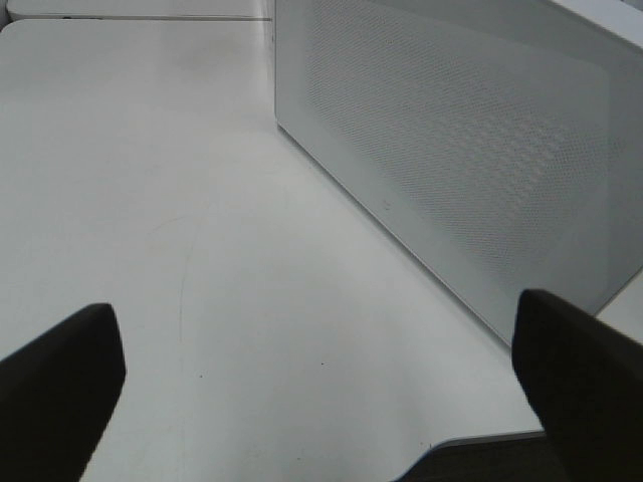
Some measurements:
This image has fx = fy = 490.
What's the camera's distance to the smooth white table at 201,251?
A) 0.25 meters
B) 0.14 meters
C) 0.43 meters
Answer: C)
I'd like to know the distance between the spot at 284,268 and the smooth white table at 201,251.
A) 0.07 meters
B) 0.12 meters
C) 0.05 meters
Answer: A)
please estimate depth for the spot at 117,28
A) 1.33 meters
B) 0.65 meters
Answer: B)
